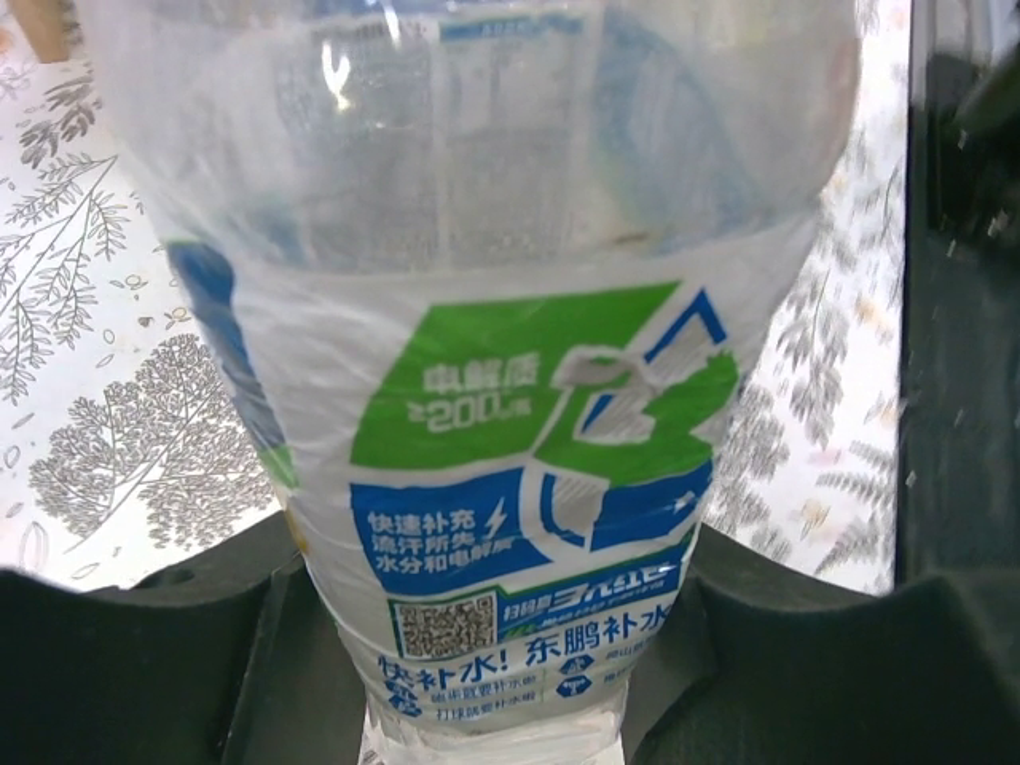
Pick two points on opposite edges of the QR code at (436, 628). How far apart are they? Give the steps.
Physical size ~ 1.0 cm
Edge pixels: (400, 632), (494, 623)
Size in pixels = sqrt((494 - 400)**2 + (632 - 623)**2) = 94 px
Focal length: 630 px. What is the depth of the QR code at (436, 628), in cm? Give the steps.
Depth = focal length * physical size / size in pixels = 630 * 1.0 / 94 = 6.7 cm
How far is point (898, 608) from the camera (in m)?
0.040
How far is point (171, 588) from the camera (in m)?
0.068
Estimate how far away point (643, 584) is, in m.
0.071
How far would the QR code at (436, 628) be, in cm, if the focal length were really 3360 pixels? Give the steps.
Depth = focal length * physical size / size in pixels = 3360 * 1.0 / 94 = 35.7 cm
